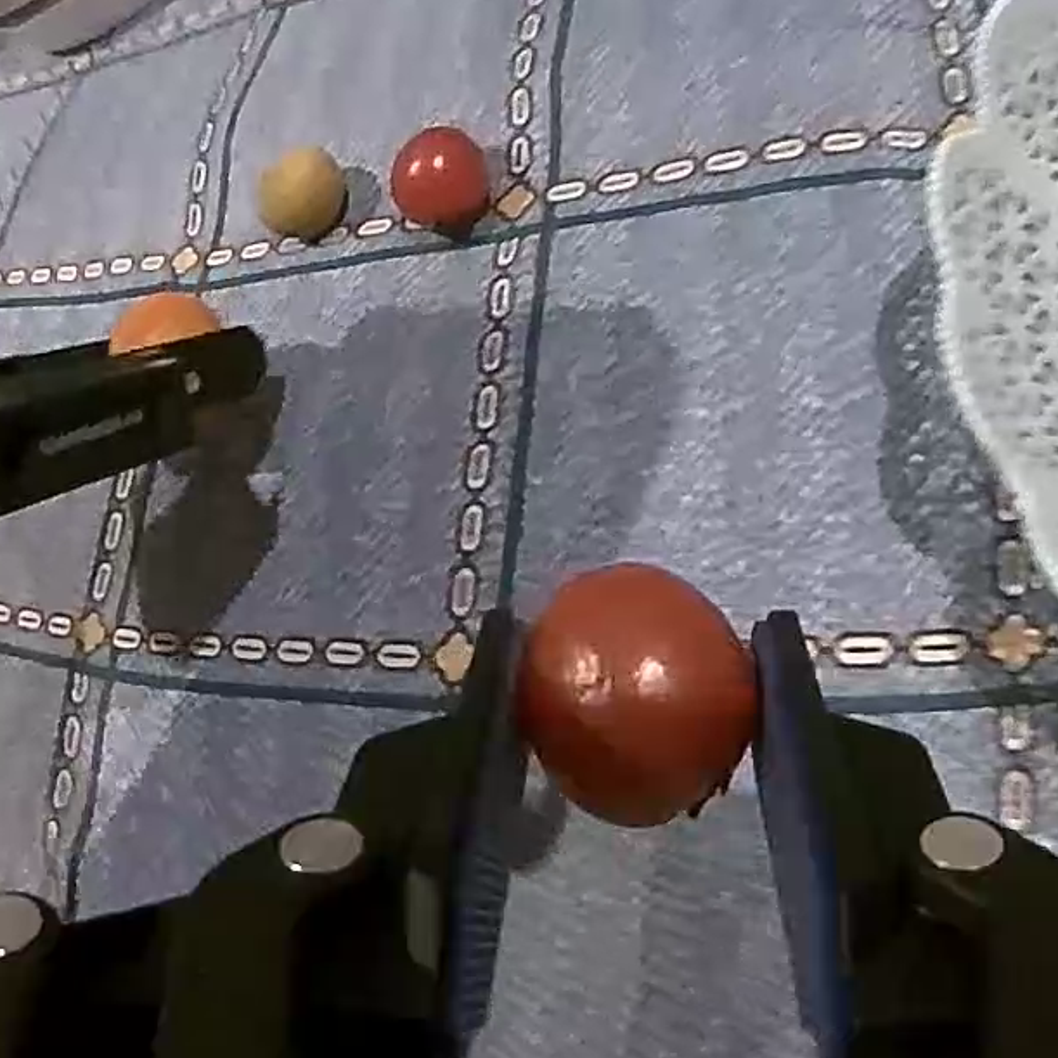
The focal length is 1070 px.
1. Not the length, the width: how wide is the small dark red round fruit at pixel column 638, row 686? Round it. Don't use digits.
Three centimetres
